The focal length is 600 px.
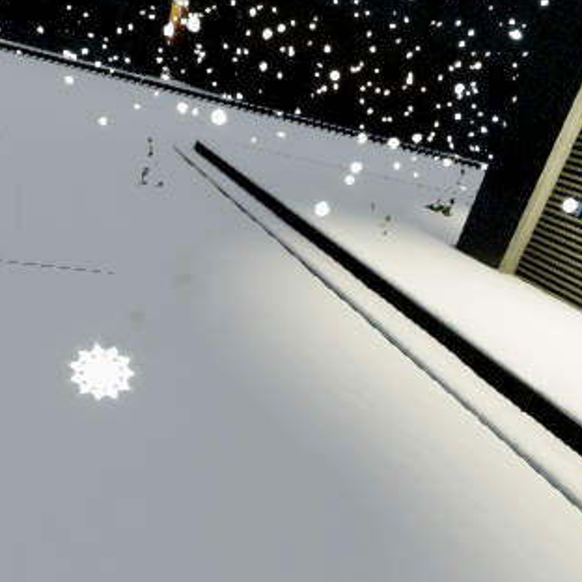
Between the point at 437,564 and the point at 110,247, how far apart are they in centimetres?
398

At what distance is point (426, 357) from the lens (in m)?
4.75

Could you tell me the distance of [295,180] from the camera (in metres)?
10.6

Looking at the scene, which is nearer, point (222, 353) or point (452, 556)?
point (452, 556)

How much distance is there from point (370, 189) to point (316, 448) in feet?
31.0

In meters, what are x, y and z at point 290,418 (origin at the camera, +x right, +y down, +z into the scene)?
(-0.01, 0.75, 3.40)

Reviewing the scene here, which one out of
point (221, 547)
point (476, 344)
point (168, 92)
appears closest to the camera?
point (221, 547)

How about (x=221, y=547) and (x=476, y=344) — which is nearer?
(x=221, y=547)

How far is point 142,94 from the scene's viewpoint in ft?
73.7

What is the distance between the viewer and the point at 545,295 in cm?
723

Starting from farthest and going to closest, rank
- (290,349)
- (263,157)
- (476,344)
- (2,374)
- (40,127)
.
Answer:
1. (263,157)
2. (40,127)
3. (476,344)
4. (290,349)
5. (2,374)

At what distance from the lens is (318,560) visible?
235 cm

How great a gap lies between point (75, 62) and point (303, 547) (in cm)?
2676

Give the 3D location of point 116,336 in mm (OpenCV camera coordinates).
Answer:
(-1134, 309, 3783)

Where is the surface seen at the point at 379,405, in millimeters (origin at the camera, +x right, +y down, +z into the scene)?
(572, 771, 3895)

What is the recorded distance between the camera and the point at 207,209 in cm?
793

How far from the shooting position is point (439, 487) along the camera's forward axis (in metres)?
3.15

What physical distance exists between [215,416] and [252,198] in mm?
6200

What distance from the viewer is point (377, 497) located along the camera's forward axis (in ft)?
9.55

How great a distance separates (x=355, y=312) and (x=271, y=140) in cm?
1417

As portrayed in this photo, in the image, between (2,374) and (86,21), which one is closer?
(2,374)

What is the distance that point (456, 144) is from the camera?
124 feet

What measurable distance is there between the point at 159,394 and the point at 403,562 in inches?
61.1
